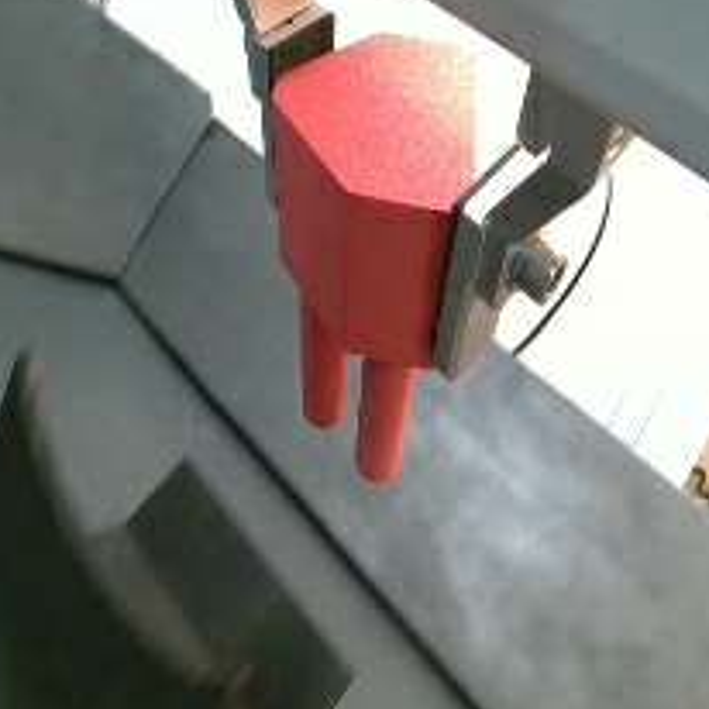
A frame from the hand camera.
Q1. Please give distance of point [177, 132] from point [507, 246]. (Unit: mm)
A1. 559

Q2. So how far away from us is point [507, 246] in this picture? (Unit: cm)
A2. 10.5

